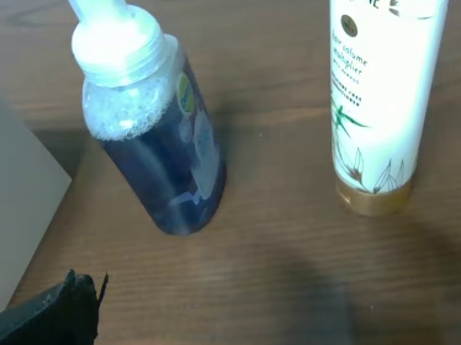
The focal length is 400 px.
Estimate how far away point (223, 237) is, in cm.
25.3
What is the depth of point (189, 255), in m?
0.247
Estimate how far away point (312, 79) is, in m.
0.344
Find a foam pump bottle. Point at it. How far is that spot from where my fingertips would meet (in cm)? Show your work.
Where the fingertips would meet: pixel (291, 311), depth ≈ 9.5 cm
Foam pump bottle: pixel (143, 106), depth ≈ 18.9 cm
Ahead = object depth − fingertip depth = 18.9 − 9.5 = 9.4 cm
Right of the fingertips ≈ -7.0 cm
Down from the fingertips ≈ -6.2 cm
Distance = √(ahead² + right² + down²) = √(9.4² + (-7.0)² + (-6.2)²) = 13.3 cm
